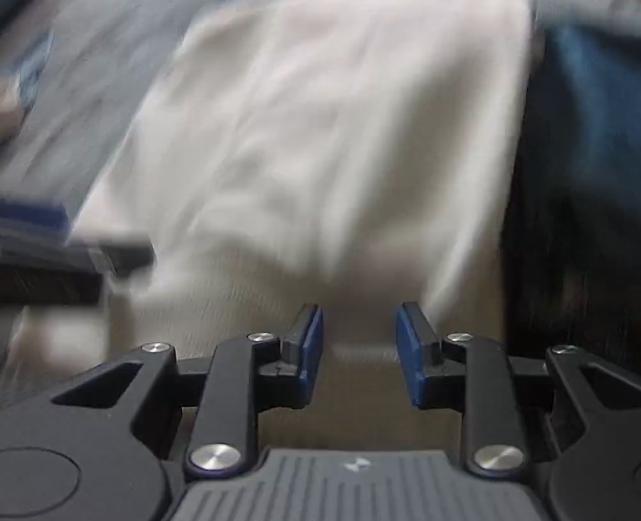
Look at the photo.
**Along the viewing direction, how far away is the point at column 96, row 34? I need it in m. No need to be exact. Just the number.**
0.81

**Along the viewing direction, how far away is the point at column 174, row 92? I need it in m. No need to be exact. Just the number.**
0.27

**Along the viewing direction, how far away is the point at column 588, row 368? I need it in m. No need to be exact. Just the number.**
0.08

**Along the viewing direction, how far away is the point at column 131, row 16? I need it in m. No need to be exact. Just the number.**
0.78

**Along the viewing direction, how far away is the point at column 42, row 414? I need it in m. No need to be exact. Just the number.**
0.07

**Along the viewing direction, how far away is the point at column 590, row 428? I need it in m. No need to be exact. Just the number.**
0.06

